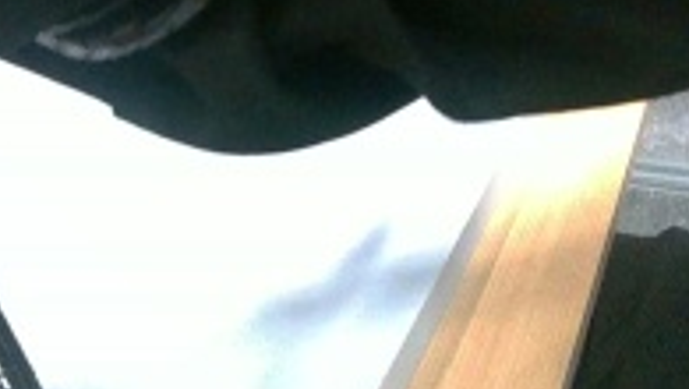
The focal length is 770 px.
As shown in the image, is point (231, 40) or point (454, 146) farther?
point (454, 146)

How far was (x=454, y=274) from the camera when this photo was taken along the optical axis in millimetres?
311

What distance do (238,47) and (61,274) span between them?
205mm

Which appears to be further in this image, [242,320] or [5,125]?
[5,125]

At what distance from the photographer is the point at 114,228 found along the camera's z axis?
1.160 ft

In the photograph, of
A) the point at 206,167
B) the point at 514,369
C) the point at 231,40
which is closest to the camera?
the point at 231,40

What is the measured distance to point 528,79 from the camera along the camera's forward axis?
0.188m

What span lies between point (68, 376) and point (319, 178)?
0.468ft

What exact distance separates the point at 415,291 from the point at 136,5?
0.557 feet

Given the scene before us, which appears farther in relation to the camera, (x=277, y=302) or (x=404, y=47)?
(x=277, y=302)

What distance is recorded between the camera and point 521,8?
16.9 centimetres

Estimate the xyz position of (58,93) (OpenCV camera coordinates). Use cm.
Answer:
(-19.0, -6.7, 48.9)

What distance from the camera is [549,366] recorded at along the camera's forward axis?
276 mm

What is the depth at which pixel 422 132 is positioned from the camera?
0.383 metres

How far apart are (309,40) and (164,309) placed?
0.169 m

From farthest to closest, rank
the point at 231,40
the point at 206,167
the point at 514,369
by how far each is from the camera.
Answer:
the point at 206,167
the point at 514,369
the point at 231,40

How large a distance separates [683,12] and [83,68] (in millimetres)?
139

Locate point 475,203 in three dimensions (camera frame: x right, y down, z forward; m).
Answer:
(0.054, 0.003, 0.332)

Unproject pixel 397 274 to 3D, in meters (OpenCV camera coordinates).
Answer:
(0.020, 0.030, 0.302)

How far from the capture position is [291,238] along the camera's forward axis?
329 millimetres

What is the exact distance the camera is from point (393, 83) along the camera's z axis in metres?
0.189

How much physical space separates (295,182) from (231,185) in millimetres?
32

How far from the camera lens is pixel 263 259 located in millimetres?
320
